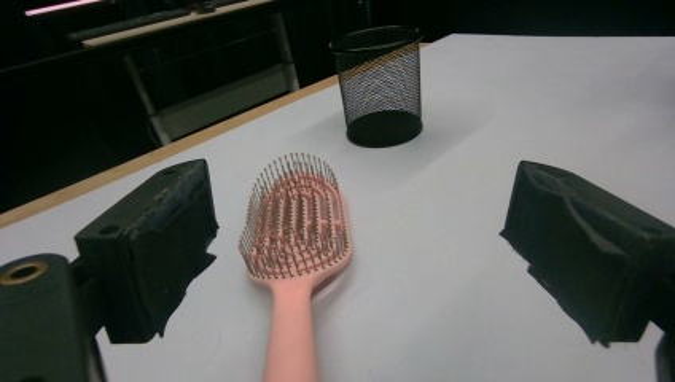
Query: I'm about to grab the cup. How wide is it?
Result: 7.7 centimeters
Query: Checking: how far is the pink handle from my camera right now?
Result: 14.8 centimeters
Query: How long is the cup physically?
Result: 12.5 centimeters
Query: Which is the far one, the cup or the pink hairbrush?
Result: the cup
